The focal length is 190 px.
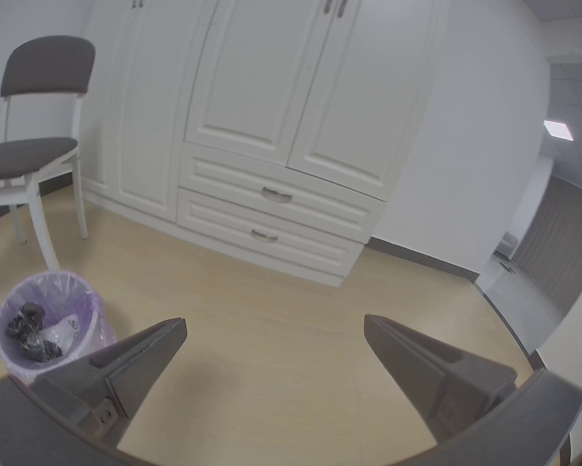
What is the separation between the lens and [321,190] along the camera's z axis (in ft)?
2.221

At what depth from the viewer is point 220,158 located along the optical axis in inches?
24.98

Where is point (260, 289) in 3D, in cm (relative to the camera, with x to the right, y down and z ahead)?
(-11.6, 22.2, 74.1)

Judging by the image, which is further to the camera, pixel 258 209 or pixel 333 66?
pixel 258 209

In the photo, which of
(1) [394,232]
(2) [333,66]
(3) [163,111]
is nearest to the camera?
(2) [333,66]

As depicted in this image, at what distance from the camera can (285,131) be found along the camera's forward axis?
0.597 metres

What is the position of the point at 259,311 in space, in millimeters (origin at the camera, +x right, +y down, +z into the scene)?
(-108, 275, 651)

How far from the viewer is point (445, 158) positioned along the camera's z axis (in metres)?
1.072

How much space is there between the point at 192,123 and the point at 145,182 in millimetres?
349

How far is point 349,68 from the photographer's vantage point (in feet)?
1.604

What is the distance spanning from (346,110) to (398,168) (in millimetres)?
273

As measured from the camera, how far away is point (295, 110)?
1.847 ft

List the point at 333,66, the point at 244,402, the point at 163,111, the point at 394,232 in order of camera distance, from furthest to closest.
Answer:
the point at 394,232 > the point at 163,111 > the point at 333,66 > the point at 244,402

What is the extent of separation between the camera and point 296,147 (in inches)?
24.42

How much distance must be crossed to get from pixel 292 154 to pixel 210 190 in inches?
13.40

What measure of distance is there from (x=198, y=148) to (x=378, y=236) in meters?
1.272

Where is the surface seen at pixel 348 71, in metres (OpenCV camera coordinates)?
(0.197, -0.506, 0.494)

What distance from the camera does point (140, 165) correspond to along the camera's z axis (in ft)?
2.155

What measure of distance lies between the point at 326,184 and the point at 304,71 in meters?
0.385

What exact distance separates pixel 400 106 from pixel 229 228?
2.566 feet

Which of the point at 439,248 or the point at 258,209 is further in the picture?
the point at 439,248

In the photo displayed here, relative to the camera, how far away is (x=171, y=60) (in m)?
0.465
